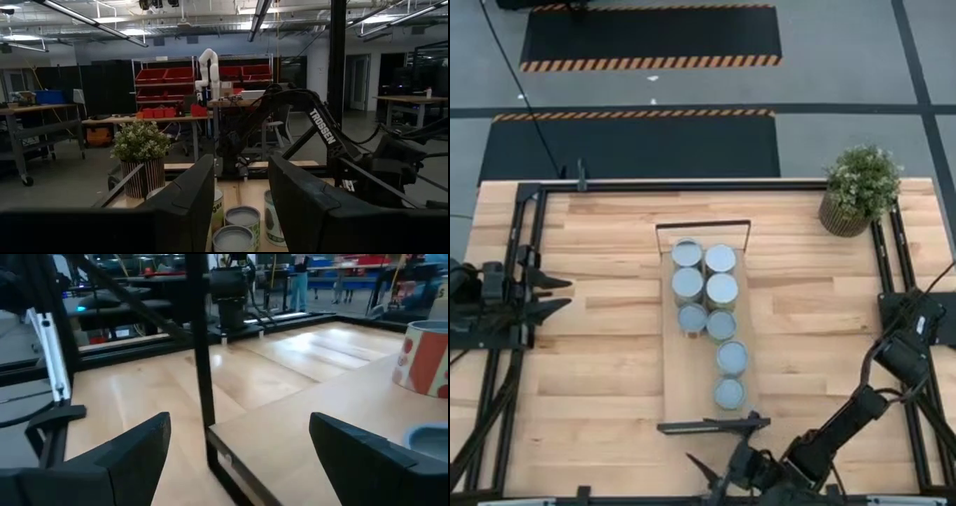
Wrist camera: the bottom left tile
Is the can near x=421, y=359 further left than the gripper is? no
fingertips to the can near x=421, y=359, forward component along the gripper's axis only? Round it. approximately 4 in
